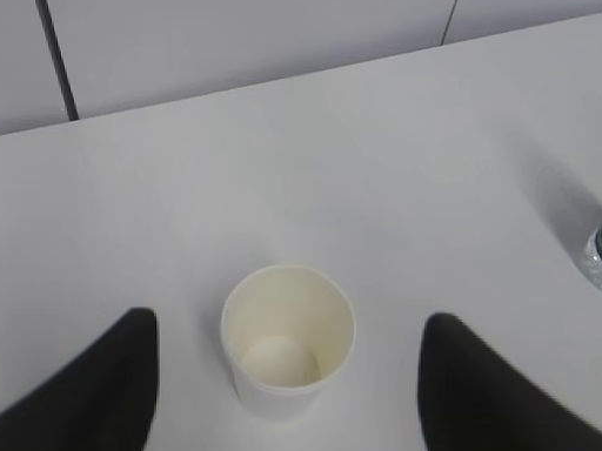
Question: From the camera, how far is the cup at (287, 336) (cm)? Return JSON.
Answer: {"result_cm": 39.8}

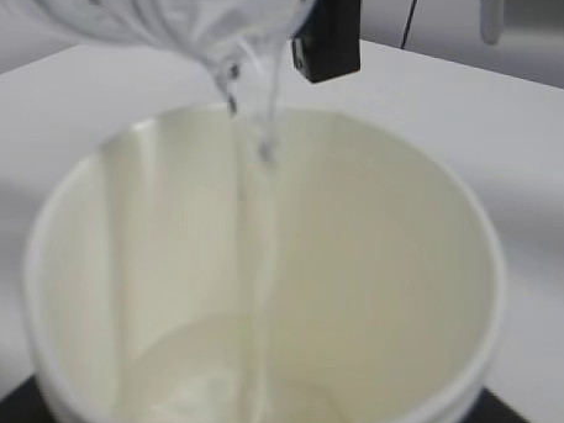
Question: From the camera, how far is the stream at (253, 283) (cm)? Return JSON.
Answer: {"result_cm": 14.2}

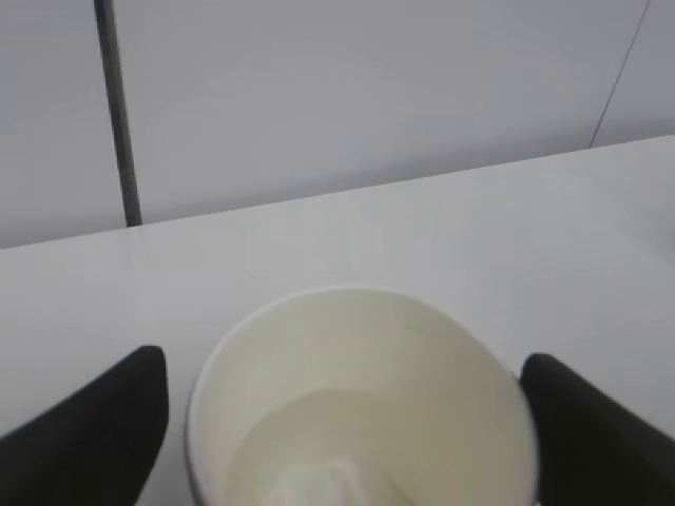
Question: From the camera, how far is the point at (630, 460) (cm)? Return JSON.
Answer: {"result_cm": 7.8}

